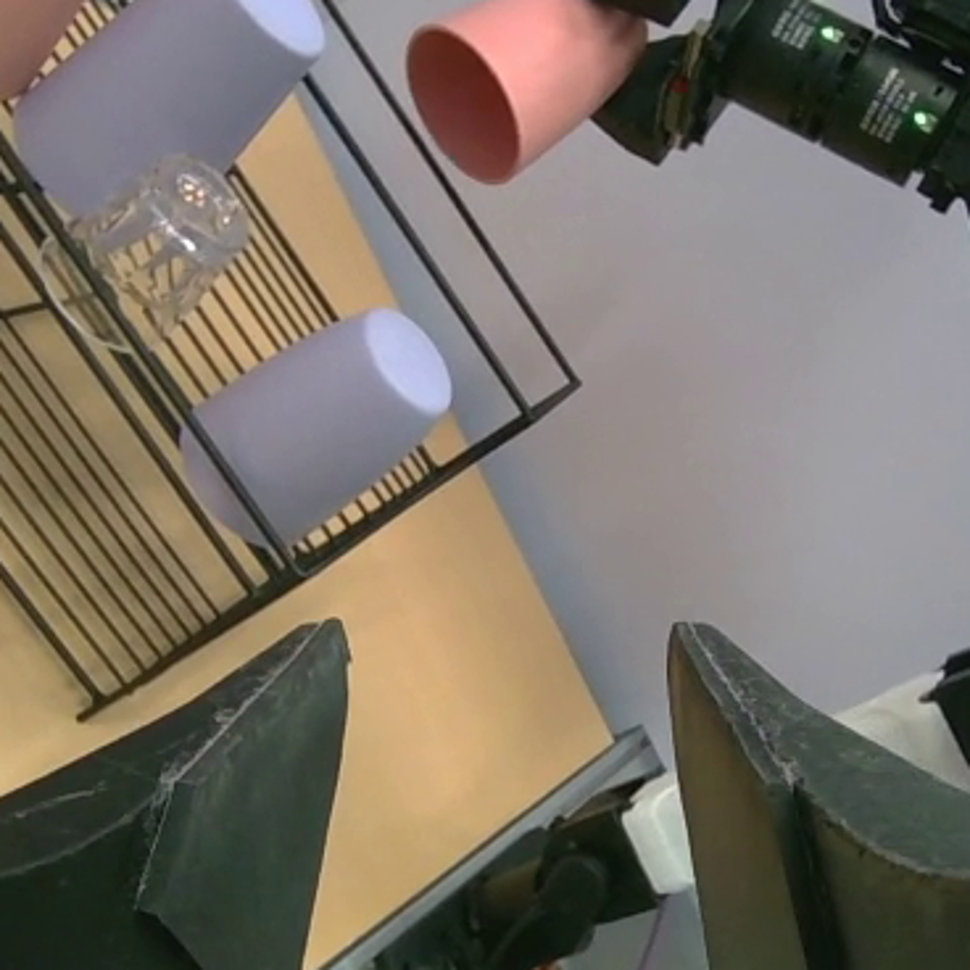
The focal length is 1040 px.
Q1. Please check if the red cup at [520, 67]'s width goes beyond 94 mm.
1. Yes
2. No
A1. 2

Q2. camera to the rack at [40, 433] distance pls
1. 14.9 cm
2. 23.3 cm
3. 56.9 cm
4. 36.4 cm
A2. 3

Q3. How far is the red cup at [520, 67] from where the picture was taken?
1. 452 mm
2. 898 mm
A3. 1

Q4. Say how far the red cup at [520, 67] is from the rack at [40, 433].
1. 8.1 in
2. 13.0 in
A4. 2

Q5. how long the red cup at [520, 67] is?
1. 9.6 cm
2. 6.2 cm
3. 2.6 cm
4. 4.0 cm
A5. 1

